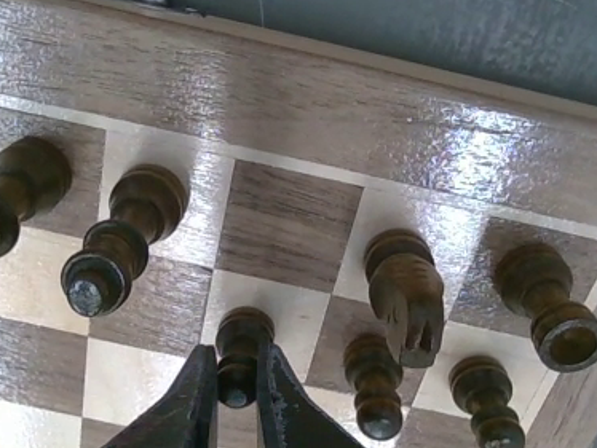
Input: what is distance of the dark pawn at pixel (241, 346) to the camera
Output: About 15.2 centimetres
